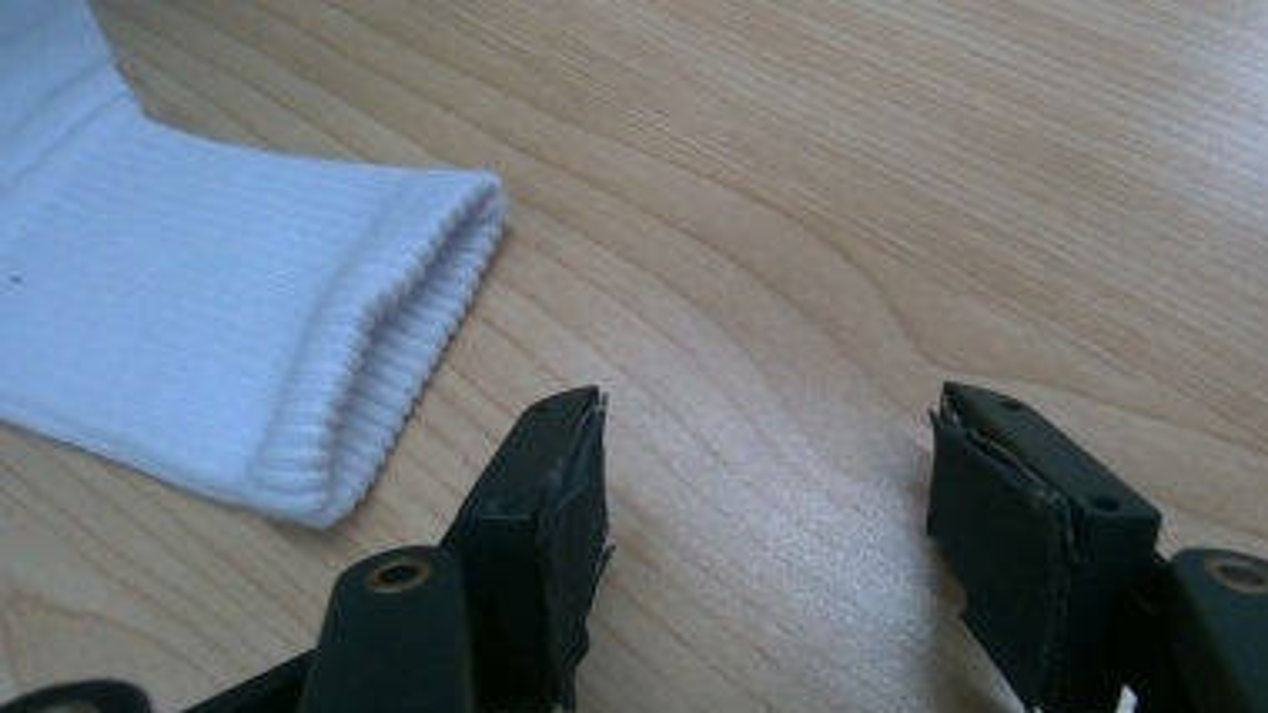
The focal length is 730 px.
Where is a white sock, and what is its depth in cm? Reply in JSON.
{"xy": [239, 282], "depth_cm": 13.9}
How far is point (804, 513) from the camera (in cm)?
11.3
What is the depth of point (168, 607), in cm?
11.8
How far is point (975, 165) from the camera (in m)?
0.138
